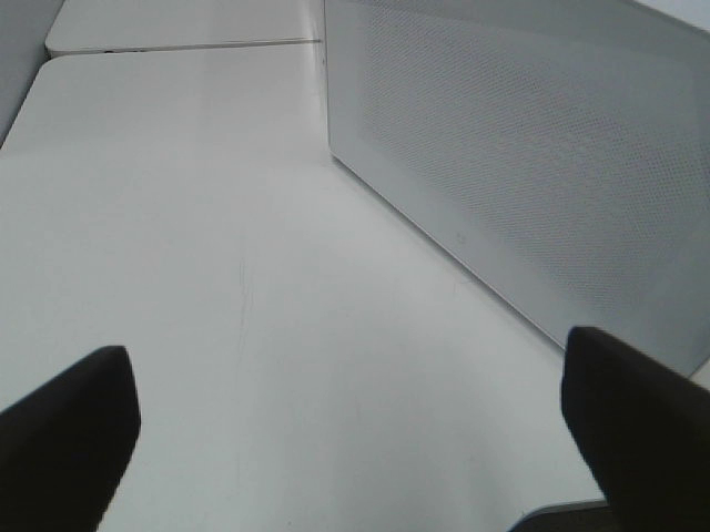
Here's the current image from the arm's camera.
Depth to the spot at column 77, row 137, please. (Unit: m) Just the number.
0.600
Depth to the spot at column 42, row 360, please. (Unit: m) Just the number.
0.419
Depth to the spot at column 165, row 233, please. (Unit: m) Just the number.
0.504
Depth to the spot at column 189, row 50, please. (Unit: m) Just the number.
0.717
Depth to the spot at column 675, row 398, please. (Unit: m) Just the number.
0.087
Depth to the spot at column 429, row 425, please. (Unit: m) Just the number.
0.378
